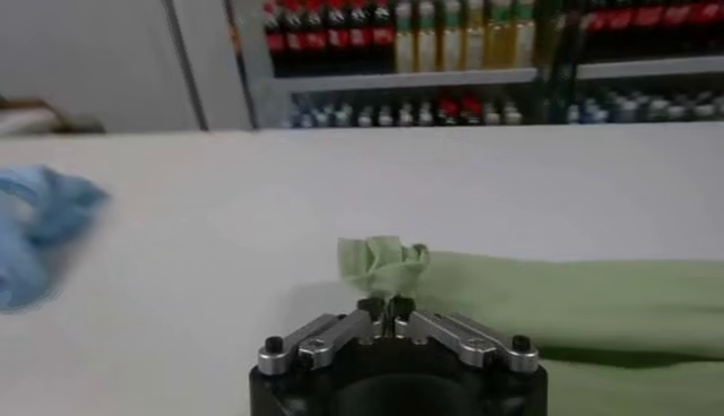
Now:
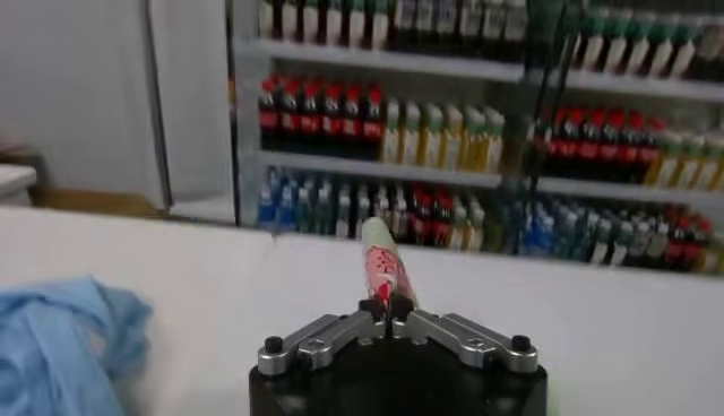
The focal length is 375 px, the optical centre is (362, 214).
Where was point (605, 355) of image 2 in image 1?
[600, 202]
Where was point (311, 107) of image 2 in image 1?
[316, 22]
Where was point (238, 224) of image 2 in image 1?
hidden
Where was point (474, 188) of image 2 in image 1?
[507, 88]
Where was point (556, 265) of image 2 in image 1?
[565, 127]
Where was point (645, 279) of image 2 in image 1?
[685, 130]
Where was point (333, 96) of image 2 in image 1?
[336, 5]
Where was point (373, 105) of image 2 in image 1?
[381, 8]
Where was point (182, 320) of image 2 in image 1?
[136, 203]
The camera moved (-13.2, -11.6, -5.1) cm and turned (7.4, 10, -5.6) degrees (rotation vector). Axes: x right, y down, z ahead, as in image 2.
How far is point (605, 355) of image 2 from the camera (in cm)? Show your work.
In image 1: (600, 202)
Lens distortion: small
Corrected for the turn = (600, 202) rotated by (-7.4, -10, 5.6) degrees = (516, 268)
Disparity in x = 516 - 605 = -89 px
Pixels from centre = 516 - 362 = 154 px
Depth = (focal length · move right - pixels from centre · move ahead) / disparity = (375 · (-13.2) - 154 · (-5.1)) / (-89) = (-4950 - (-785.4)) / (-89) = -4164.6 / (-89) = 46.8 cm
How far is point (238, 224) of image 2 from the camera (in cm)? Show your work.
In image 1: hidden, so can't triangulate
Estimated depth ≈ 135.7 cm
